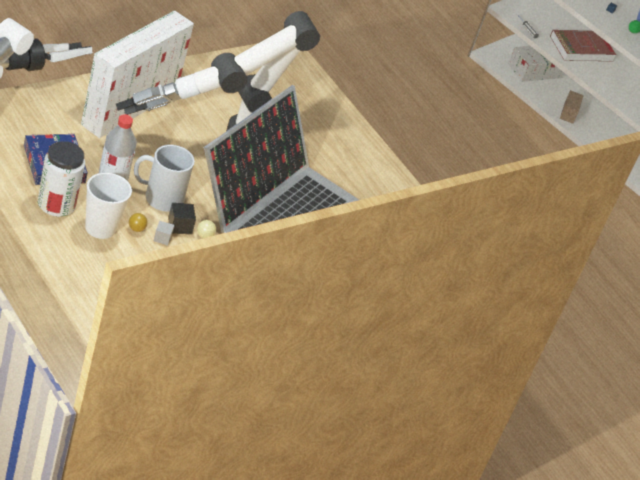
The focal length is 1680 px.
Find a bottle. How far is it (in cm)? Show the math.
Location: (119, 149)
Edge pixels: (105, 143), (134, 149)
Span in pixels = √((134 − 105)² + (149 − 143)²) = 30 px
Actual span ≈ 6.0 cm
Distance from the camera = focal length × actual span ÷ span in pixels = 1680 × 6.0 ÷ 30 = 336.0 cm
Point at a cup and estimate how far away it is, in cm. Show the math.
Location: (105, 204)
Edge pixels: (106, 237), (109, 173)
Span in pixels = √((109 − 106)² + (237 − 173)²) = 64 px
Actual span ≈ 13.1 cm
Distance from the camera = focal length × actual span ÷ span in pixels = 1680 × 13.1 ÷ 64 = 343.9 cm
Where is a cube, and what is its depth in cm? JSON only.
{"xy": [163, 232], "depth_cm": 347.9}
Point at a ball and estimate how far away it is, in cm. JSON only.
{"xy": [138, 222], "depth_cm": 347.9}
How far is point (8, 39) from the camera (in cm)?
346.2
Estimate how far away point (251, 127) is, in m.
3.581
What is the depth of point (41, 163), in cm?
353.9
